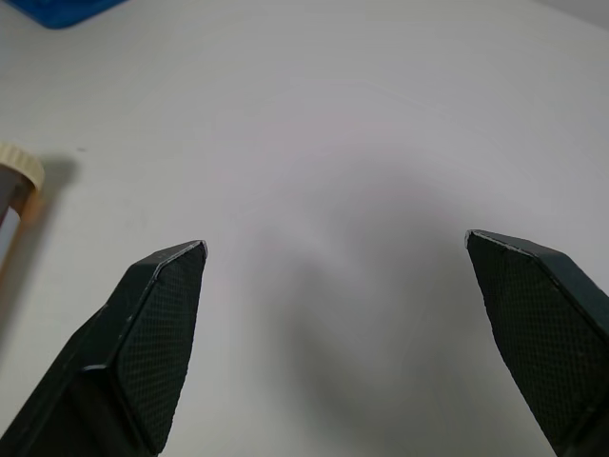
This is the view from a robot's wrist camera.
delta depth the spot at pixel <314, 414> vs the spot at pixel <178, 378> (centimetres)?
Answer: Roughly 4.5 cm farther from the camera.
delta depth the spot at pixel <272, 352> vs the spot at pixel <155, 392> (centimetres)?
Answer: Roughly 6.7 cm farther from the camera.
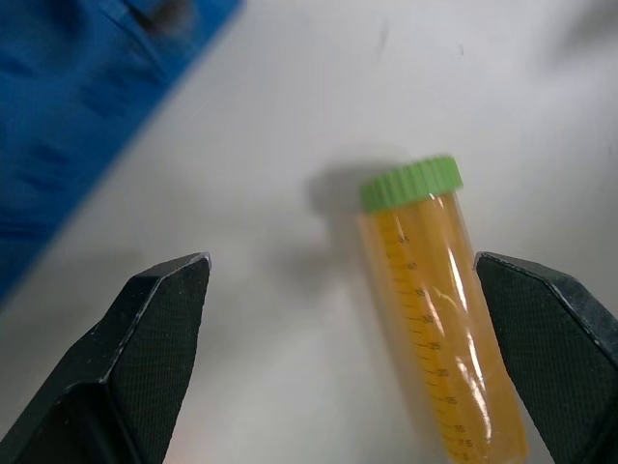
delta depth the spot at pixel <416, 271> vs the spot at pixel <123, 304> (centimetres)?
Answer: Roughly 5.6 cm farther from the camera.
